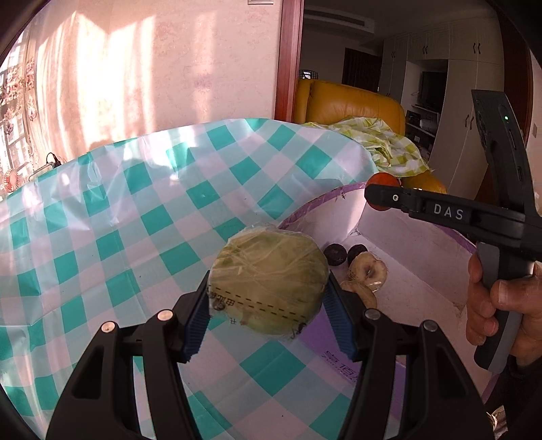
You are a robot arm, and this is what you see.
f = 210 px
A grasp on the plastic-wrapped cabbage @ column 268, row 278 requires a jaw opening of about 5.8 centimeters.
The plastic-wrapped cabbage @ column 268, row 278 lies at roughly 9.3 centimeters from the camera.
